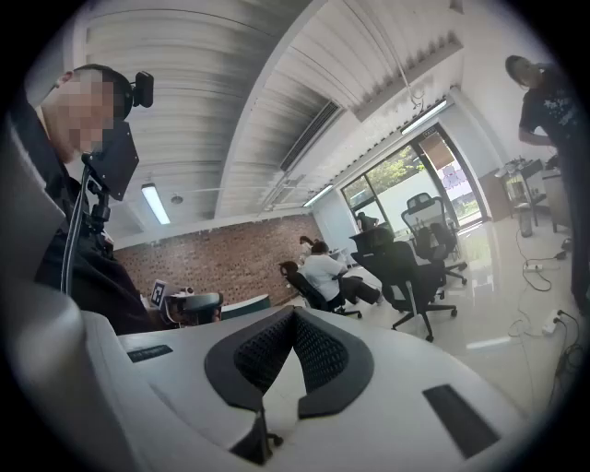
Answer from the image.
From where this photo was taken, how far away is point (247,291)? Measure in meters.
3.82
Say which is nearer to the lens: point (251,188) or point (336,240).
point (251,188)
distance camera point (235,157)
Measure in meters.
2.44
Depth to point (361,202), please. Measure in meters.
5.03
